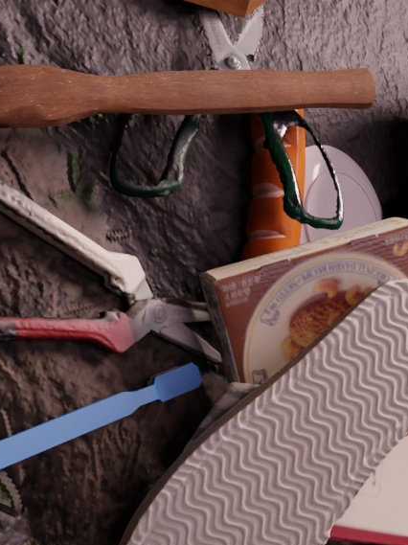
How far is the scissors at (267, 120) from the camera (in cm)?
57.6
